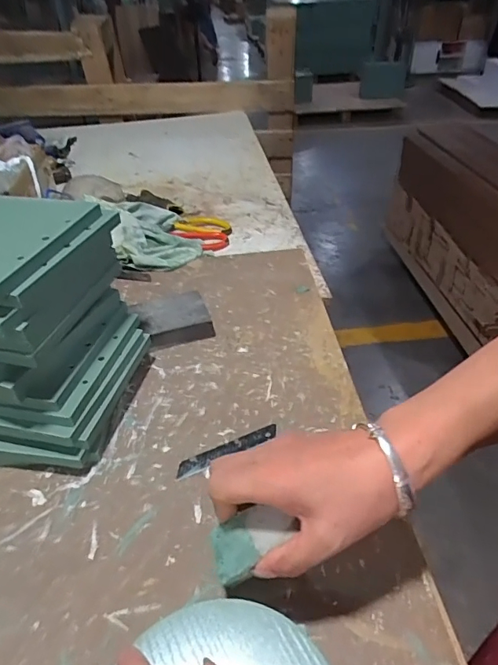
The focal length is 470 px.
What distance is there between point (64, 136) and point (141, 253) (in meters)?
0.817

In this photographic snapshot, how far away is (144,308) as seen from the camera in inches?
22.54

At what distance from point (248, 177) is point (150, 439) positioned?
2.406ft

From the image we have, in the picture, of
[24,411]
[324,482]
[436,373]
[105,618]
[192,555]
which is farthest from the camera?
[436,373]

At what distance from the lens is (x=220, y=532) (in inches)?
12.42

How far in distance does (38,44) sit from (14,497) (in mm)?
1414

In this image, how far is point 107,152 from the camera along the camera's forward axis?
1.189m

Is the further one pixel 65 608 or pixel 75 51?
pixel 75 51

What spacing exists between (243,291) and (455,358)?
1.625 m

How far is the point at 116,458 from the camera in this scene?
1.406 feet

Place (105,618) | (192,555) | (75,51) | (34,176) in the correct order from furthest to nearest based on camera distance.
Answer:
(75,51), (34,176), (192,555), (105,618)

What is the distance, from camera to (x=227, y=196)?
93.3cm

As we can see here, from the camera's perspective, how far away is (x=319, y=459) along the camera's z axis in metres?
0.292

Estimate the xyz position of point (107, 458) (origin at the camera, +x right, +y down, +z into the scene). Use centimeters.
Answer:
(-12.9, 11.5, 43.0)

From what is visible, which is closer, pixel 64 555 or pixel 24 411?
pixel 64 555

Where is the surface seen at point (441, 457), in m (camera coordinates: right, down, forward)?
(0.117, 0.076, 0.286)

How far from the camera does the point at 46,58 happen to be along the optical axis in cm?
139.1

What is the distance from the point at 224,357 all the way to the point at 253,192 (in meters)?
0.517

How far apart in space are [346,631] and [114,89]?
158.5 centimetres

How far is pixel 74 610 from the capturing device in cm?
32.8

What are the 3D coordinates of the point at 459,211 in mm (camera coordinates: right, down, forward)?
(712, -407, 1589)

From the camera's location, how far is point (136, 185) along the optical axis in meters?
1.008

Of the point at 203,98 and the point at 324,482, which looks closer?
the point at 324,482
